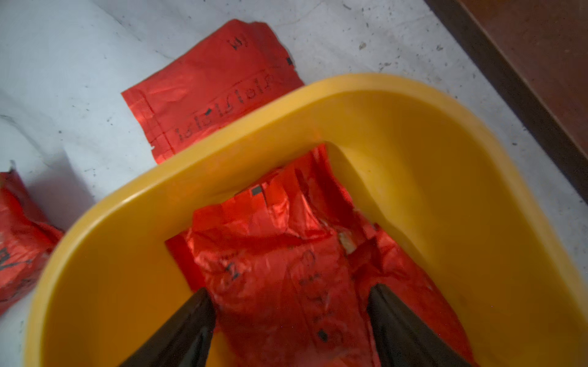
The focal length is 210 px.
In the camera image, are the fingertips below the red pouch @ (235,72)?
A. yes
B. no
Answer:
A
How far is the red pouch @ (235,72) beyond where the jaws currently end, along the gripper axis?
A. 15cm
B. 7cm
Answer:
B
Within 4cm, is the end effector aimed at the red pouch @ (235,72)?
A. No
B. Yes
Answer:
A
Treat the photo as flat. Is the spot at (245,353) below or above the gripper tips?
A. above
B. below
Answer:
B
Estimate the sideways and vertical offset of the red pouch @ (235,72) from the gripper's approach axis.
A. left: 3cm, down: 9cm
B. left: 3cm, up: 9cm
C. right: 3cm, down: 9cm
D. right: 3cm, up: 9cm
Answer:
B
